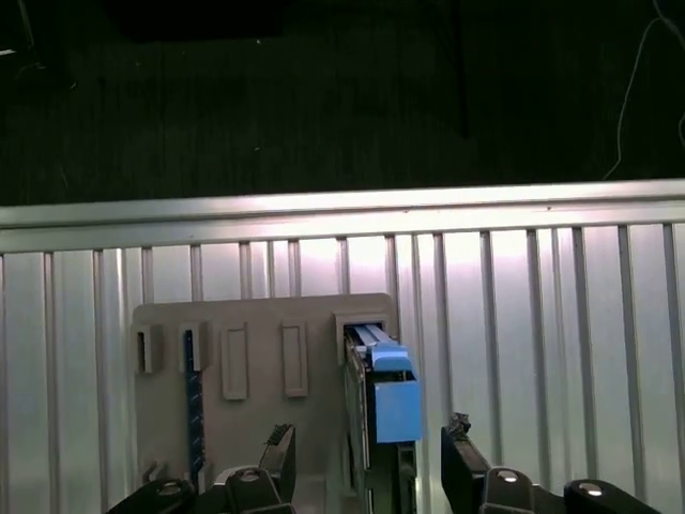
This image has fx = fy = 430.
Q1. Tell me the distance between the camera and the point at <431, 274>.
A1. About 13.7 inches.

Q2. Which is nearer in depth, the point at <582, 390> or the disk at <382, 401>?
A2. The disk at <382, 401>.

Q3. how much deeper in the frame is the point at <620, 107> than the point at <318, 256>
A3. About 33.5 inches.

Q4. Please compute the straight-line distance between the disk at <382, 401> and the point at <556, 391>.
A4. About 9.1 inches.

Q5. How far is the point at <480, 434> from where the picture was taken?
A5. About 13.6 inches.

